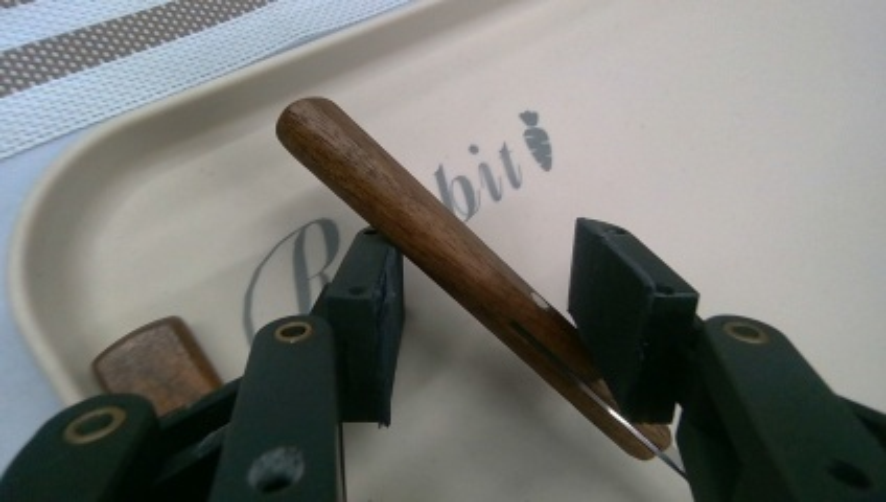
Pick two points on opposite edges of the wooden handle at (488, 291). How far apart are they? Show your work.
Real span ≈ 9.4 cm
Edges: (288, 106), (656, 446)
Span in the image = √((656 - 288)² + (446 - 106)²) = 501 px
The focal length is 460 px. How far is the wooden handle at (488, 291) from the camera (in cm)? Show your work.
Distance = focal length × real span / span in the image = 460 × 9.4 / 501 = 8.6 cm
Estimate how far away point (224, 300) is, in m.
0.101
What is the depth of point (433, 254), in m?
0.083
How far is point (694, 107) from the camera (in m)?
0.161
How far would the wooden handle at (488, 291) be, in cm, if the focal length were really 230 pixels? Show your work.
Distance = focal length × real span / span in the image = 230 × 9.4 / 501 = 4.3 cm
